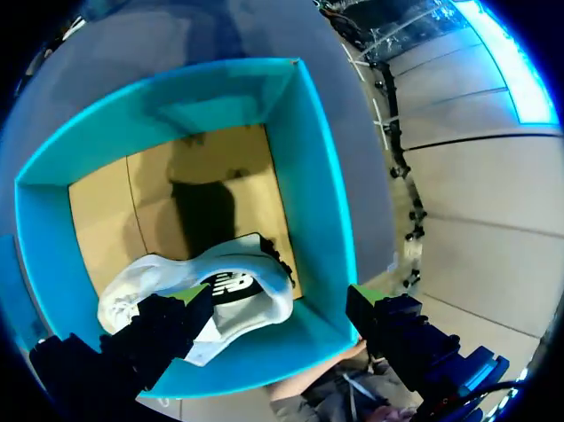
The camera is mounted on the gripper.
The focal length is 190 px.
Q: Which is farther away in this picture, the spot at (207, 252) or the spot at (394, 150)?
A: The spot at (394, 150)
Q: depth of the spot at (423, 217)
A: 1466 millimeters
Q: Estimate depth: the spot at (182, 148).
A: 224 millimeters
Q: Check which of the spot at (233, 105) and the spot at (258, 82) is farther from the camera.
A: The spot at (233, 105)
